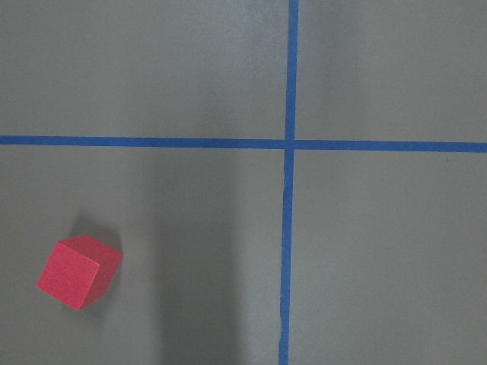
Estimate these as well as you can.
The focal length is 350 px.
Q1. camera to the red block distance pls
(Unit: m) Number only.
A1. 0.34

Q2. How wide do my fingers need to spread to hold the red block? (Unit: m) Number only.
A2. 0.07

